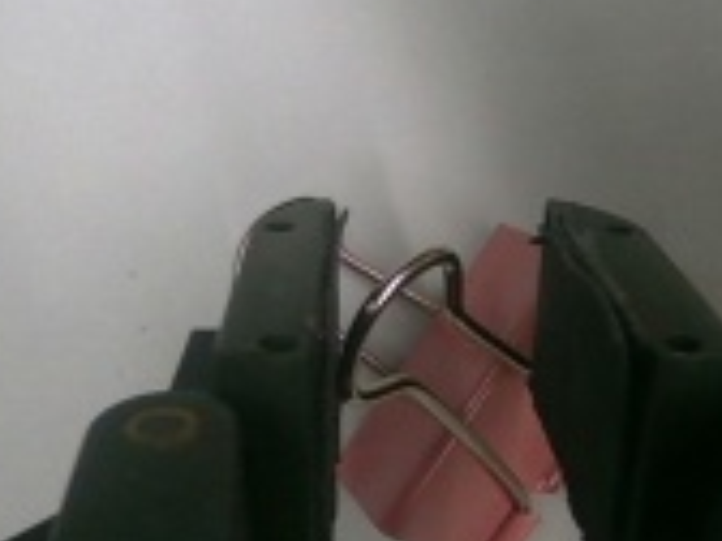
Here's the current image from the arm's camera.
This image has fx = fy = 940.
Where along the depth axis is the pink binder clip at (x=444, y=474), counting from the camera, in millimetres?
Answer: 121 mm
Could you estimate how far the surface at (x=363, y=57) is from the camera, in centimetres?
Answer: 13 cm
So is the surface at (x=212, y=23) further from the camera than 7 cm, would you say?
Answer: yes
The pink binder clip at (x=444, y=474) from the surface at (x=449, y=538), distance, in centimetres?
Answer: 1 cm
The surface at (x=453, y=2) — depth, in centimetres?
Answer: 14 cm
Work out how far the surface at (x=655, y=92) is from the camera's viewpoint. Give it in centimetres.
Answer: 14 cm
